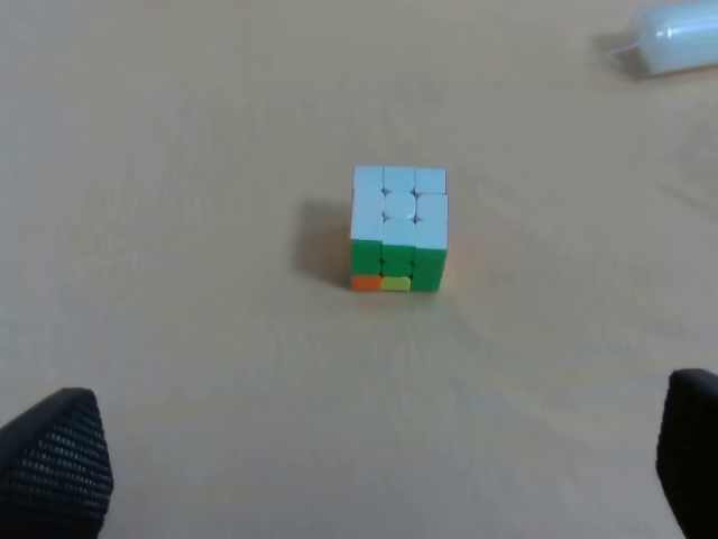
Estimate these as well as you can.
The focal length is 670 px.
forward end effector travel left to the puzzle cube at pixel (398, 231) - 19.8 cm.
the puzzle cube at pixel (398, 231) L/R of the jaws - Right.
